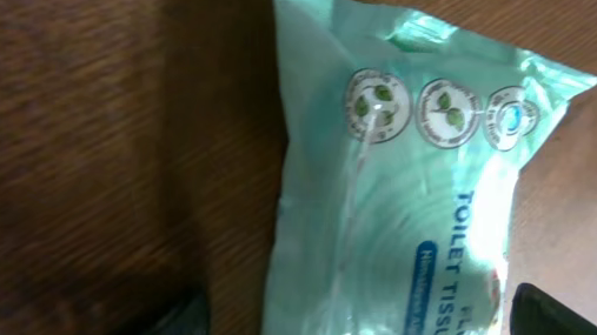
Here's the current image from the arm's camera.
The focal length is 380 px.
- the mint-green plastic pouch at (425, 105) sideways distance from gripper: Right by 0.014 metres
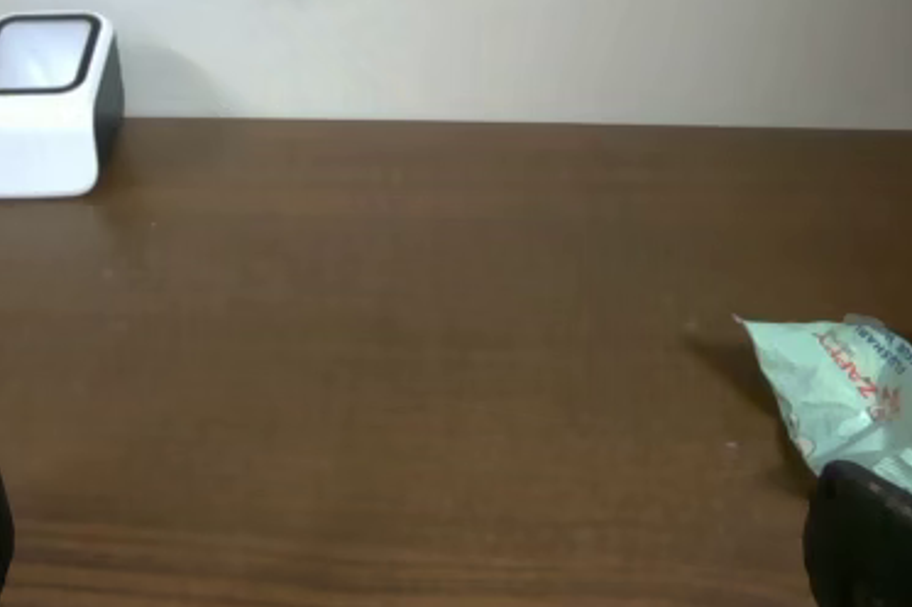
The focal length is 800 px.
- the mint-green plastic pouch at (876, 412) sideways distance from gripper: Right by 0.179 metres
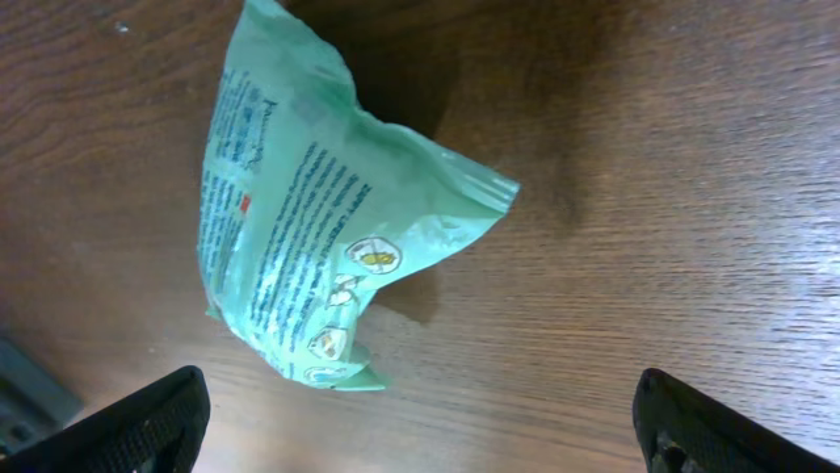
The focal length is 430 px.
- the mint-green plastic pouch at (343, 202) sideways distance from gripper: Left by 0.016 metres
